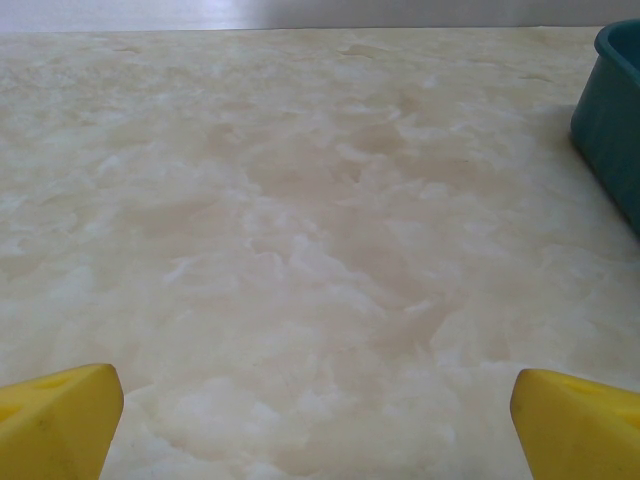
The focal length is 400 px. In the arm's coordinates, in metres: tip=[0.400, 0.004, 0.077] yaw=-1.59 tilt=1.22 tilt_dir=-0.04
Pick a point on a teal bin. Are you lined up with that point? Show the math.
Teal bin: pixel (605, 122)
Where the gripper would land if lowered straight down: (307, 462)
Offset right in the image ≈ 0.172 m
Offset up in the image ≈ 0.171 m
Image right, in the arm's axes = (cos(yaw), sin(yaw)) = (cos(-1.59), sin(-1.59)) = (-0.019, -1.000)
Image up, in the arm's axes = (-sin(yaw), cos(yaw)) = (1.000, -0.019)
Move = offset right × image right + offset up × image up = 0.172 × (-0.019, -1.000) + 0.171 × (1.000, -0.019) = (0.168, -0.175) m
Target = tip + move = (0.400, 0.004) + (0.168, -0.175) = (0.568, -0.171) m
Distance to move = √(0.168² + (-0.175)²) = 0.243 m
Lined up (within 0.02 m)? 0.243 ≥ 0.02, so no
